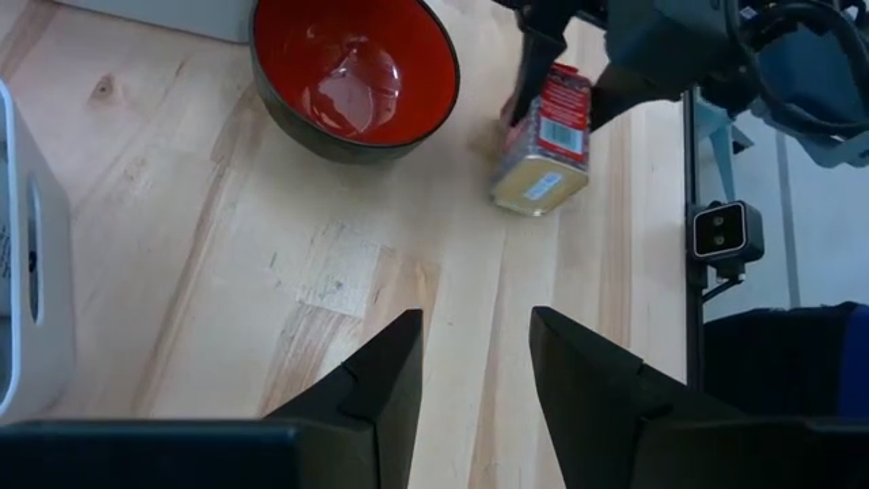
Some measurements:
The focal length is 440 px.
Give the end-effector-frame move to the bowl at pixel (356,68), all three parts.
a. left 0.061 m / down 0.067 m / forward 0.194 m
b. left 0.061 m / up 0.067 m / forward 0.194 m
c. right 0.061 m / up 0.067 m / forward 0.194 m
d. right 0.061 m / down 0.067 m / forward 0.194 m
=> b
How far is it, along the gripper's heading, from the fingertips to the tin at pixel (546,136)?
a. 0.371 m
b. 0.182 m
c. 0.089 m
=> b
The tin — left of the gripper or not?
a. No
b. Yes
=> a
